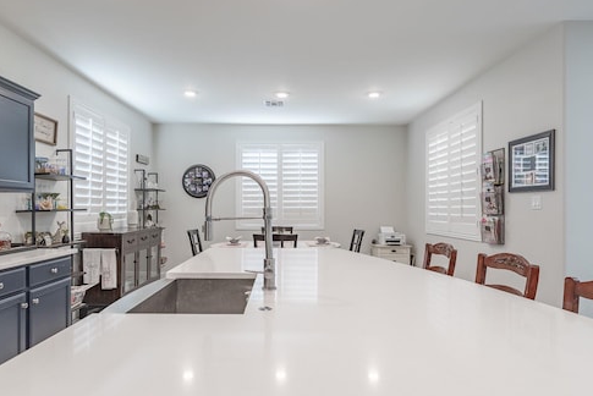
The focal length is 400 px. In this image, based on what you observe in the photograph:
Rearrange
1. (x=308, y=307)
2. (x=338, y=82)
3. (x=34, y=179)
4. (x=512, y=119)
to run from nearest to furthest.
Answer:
(x=308, y=307) → (x=34, y=179) → (x=512, y=119) → (x=338, y=82)

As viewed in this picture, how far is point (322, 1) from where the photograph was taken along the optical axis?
2.80 meters

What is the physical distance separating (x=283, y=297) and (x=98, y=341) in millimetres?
616

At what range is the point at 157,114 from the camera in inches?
234

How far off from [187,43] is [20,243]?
2165mm

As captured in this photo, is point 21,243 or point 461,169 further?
point 461,169

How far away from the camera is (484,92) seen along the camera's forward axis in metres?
4.26

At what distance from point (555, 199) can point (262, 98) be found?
3.41 meters

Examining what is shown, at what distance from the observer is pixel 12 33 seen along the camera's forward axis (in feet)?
10.6

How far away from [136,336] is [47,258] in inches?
84.4

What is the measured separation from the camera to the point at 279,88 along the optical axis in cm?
475

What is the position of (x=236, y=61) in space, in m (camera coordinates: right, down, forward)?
(-0.58, -1.31, 3.88)

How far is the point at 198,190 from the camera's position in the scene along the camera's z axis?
21.6ft

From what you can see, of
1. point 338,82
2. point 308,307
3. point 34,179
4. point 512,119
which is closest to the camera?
point 308,307

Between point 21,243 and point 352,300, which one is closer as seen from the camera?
point 352,300

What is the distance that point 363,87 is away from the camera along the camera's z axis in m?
4.71

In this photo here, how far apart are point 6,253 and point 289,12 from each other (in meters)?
2.60

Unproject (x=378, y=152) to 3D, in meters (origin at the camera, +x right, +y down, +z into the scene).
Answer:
(1.39, -0.77, 6.84)

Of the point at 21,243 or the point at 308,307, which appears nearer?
the point at 308,307

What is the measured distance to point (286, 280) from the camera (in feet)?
5.54

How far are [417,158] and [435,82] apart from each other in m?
1.88

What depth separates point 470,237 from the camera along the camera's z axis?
452 cm

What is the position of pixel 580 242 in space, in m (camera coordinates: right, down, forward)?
(2.14, 0.34, 3.05)
